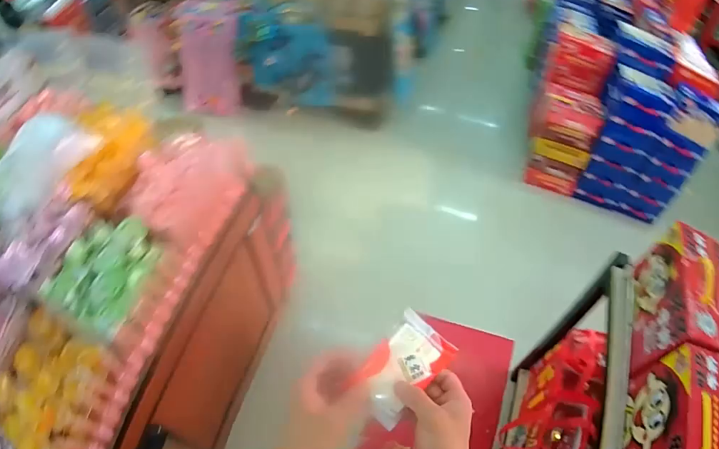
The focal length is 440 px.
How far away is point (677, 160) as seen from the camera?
1.662m

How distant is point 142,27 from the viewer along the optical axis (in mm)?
2188

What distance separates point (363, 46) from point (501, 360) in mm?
1503

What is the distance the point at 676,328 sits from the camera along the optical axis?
0.623 meters

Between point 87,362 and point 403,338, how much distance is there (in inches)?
26.50

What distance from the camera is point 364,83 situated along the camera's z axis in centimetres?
207.0

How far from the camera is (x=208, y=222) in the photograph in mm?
1024

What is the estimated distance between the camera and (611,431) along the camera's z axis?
0.670m

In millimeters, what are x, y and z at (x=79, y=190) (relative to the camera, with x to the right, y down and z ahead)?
(-674, -103, 906)

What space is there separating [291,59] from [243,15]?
35.3 centimetres

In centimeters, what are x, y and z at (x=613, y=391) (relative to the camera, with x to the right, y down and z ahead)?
(51.6, 31.9, 72.8)

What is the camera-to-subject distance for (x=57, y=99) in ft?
3.379

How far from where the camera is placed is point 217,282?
1.106 m

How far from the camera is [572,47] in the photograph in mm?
1793

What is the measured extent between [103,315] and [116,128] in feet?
1.609

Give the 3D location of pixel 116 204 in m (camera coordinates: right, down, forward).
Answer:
(-0.604, -0.067, 0.978)

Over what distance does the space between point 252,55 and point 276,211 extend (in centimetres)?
114.1
